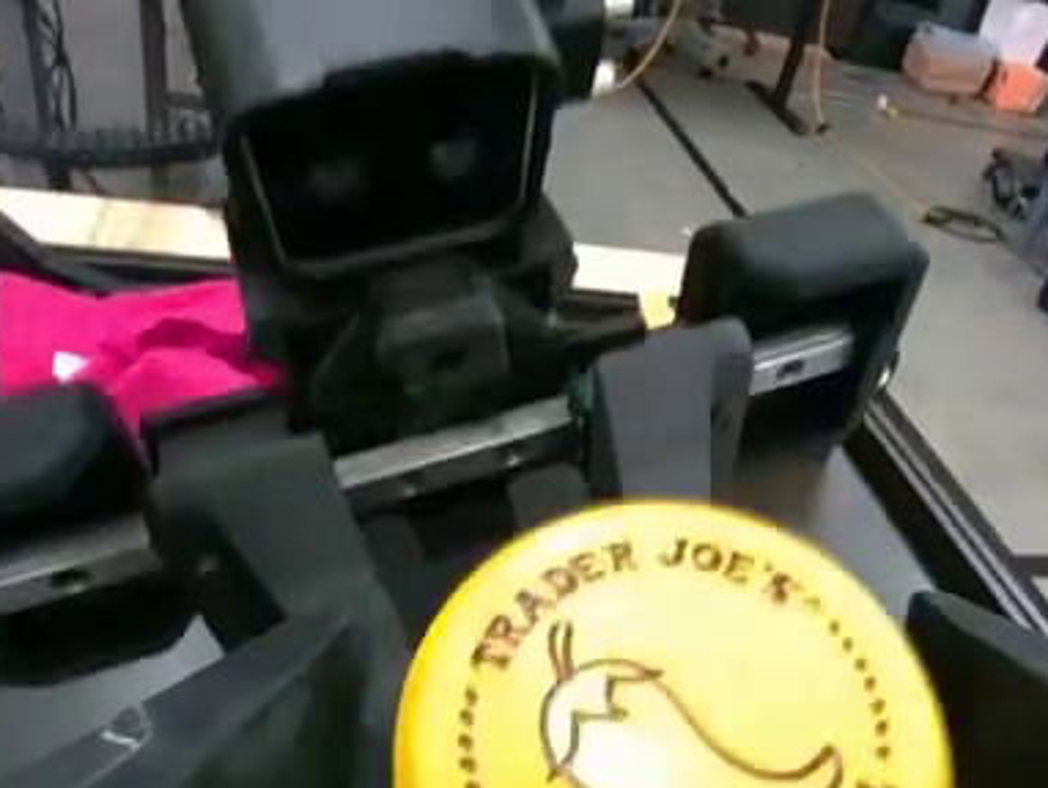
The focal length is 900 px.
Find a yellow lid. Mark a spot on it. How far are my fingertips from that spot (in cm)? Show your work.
Where the fingertips would meet: at (660, 641), depth ≈ 10.9 cm
Yellow lid: at (673, 759), depth ≈ 7.8 cm
Forward = object depth - fingertip depth = 7.8 - 10.9 = -3.1 cm
Right of the fingertips ≈ -0.2 cm
Down from the fingertips ≈ 0.5 cm
Total distance = sqrt(forward^2 + right^2 + down^2) = sqrt((-3.1)^2 + (-0.2)^2 + 0.5^2) = 3.1 cm
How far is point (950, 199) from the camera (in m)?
3.897
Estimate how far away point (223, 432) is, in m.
0.148
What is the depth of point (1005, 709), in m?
0.086
